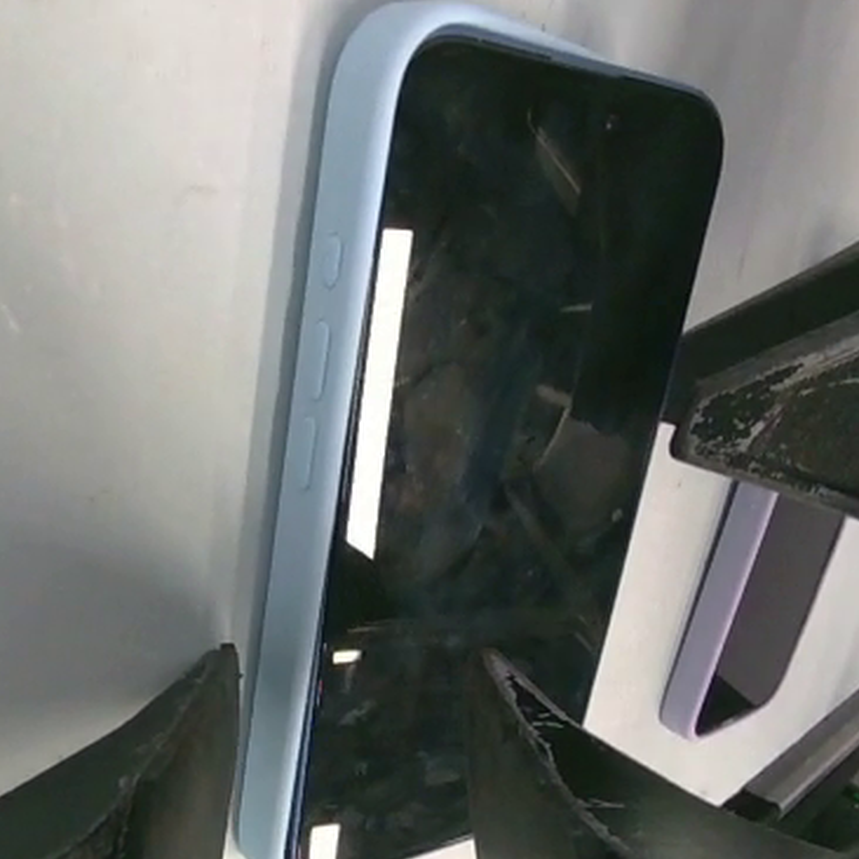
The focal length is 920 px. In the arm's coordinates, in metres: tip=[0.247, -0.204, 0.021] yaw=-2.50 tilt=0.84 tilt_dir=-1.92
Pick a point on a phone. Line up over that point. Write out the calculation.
Phone: pixel (517, 186)
Spot straight below the gripper: (339, 662)
Offset right in the image ~ 0.034 m
Offset up in the image ~ 0.071 m
Image right, in the arm's axes = (cos(yaw), sin(yaw)) = (cos(-2.50), sin(-2.50)) = (-0.801, -0.598)
Image up, in the arm's axes = (-sin(yaw), cos(yaw)) = (0.598, -0.801)
Move = offset right * image right + offset up * image up = 0.034 * (-0.801, -0.598) + 0.071 * (0.598, -0.801) = (0.015, -0.077) m
Target = tip + move = (0.247, -0.204) + (0.015, -0.077) = (0.262, -0.281) m
Distance to move = sqrt(0.015**2 + (-0.077)**2) = 0.078 m
Lined up to begin with (within 0.02 m)? 0.078 >= 0.02, so no
